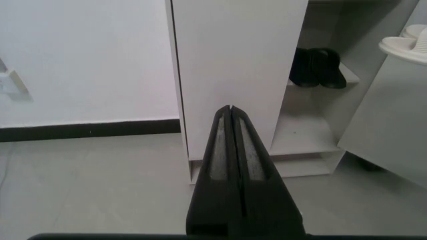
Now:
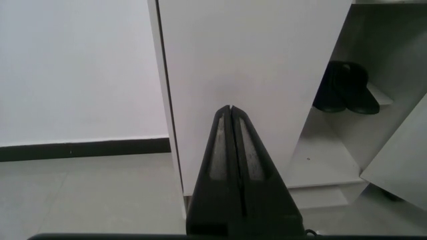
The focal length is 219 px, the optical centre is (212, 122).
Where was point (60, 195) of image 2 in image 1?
[83, 167]
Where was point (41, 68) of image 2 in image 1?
[71, 56]
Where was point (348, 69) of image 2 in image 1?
[325, 53]
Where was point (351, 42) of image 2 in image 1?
[329, 33]
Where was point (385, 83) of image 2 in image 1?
[353, 65]
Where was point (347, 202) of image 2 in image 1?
[328, 171]
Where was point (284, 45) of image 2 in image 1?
[264, 30]
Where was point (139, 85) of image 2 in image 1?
[151, 71]
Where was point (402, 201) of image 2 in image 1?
[377, 171]
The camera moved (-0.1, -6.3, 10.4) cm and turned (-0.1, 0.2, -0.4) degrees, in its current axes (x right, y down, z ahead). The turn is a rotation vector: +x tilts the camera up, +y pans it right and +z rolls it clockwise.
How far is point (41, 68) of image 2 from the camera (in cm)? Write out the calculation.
Match in image 1: (71, 56)
Lens distortion: small
With the camera's turn undone = (71, 56) rotated by (0.1, -0.2, 0.4) degrees = (70, 54)
Shift in x = 70 − 41 = 29 px
Pixels from centre = 70 − 212 = -142 px
Depth = (focal length × move right − pixels from centre × move ahead) ÷ shift = (219 × (-0.1) − (-142) × 10.4) ÷ 29 = (-21.9 − (-1476.8)) ÷ 29 = 1454.9 ÷ 29 = 50.2 cm
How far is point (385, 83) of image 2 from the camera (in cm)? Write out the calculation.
Match in image 1: (353, 65)
Lens distortion: small
With the camera's turn undone = (353, 65) rotated by (0.1, -0.2, 0.4) degrees = (352, 66)
Shift in x = 352 − 385 = -33 px
Pixels from centre = 352 − 212 = 140 px
Depth = (focal length × move right − pixels from centre × move ahead) ÷ shift = (219 × (-0.1) − 140 × 10.4) ÷ (-33) = (-21.9 − 1456) ÷ (-33) = -1477.9 ÷ (-33) = 44.8 cm
